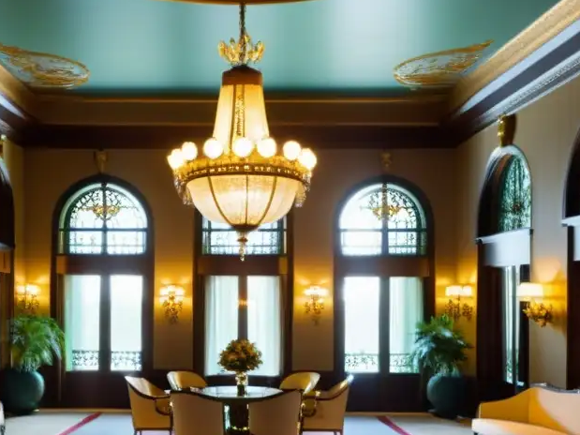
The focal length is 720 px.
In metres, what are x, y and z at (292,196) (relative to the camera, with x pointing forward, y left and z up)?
(7.25, -0.02, 0.21)

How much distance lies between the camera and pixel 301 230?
1309cm

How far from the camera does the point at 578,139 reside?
905 cm

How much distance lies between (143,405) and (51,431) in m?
2.04

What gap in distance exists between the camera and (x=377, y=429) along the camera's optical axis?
1093cm

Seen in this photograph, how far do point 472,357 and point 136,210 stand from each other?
646 centimetres

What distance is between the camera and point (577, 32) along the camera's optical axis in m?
8.79

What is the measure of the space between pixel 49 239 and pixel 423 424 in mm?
7271

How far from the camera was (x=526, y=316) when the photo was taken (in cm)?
1044

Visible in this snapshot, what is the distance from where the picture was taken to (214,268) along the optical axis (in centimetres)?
1292

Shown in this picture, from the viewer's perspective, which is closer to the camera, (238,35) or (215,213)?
(215,213)

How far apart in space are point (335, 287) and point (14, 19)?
6992 millimetres

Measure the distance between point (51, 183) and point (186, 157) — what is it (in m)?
6.70

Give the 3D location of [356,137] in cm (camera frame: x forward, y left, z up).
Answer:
(1330, -118, 143)

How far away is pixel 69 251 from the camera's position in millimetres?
13038

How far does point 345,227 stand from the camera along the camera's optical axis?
13.3 m

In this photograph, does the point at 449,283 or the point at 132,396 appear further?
the point at 449,283

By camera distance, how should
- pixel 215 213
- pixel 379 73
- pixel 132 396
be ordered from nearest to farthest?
pixel 215 213
pixel 132 396
pixel 379 73

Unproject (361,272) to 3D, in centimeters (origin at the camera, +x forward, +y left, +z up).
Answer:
(1310, -127, -99)

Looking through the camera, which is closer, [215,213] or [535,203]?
[215,213]

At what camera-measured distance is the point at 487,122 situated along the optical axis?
1198cm

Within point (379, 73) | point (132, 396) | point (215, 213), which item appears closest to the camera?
point (215, 213)

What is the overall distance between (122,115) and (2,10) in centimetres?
455
